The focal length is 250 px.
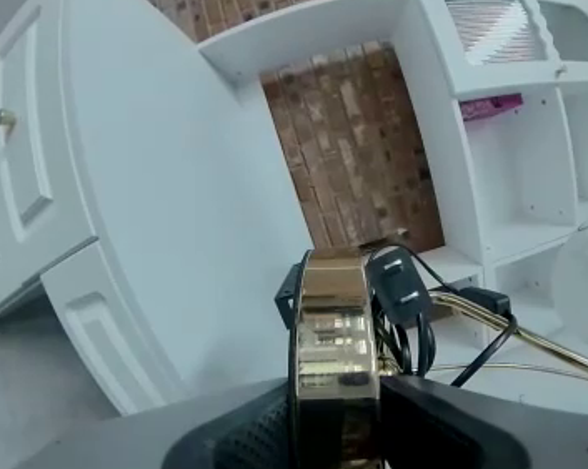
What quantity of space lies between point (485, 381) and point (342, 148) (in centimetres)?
96.0

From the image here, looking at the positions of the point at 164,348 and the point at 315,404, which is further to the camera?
the point at 164,348

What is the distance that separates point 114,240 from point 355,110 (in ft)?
2.53

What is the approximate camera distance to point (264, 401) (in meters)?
0.08

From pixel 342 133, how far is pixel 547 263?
0.82 meters

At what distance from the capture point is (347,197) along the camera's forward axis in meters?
0.84

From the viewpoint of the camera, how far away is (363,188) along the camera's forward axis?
82.4 cm

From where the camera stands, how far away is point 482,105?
49.7 cm

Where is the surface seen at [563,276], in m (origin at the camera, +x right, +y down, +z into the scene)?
(0.821, 0.118, 0.499)

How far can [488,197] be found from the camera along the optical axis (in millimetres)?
687

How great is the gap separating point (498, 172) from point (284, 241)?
0.76 meters

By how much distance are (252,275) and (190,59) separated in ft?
1.62

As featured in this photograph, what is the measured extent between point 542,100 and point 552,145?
0.13 m

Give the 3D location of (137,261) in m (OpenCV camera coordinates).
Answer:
(-0.184, 0.029, 0.279)

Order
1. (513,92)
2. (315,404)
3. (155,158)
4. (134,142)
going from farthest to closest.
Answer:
(513,92)
(155,158)
(134,142)
(315,404)

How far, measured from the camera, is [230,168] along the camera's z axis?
58.8cm

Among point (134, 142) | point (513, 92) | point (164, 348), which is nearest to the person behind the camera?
point (164, 348)

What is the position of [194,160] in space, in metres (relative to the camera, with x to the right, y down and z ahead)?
(-0.184, -0.135, 0.453)

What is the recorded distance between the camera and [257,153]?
30.04 inches

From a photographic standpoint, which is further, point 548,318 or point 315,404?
point 548,318

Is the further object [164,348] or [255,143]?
[255,143]

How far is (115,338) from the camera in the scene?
221 mm

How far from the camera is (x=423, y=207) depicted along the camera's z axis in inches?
31.47
